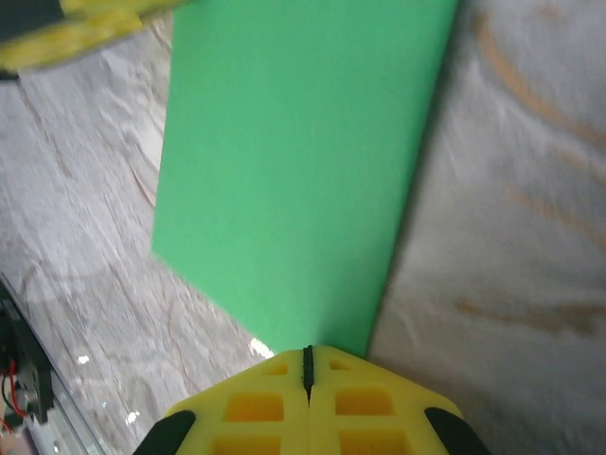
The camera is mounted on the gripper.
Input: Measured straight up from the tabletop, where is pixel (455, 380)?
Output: about 0.0 cm
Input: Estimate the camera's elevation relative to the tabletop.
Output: about 6.9 cm
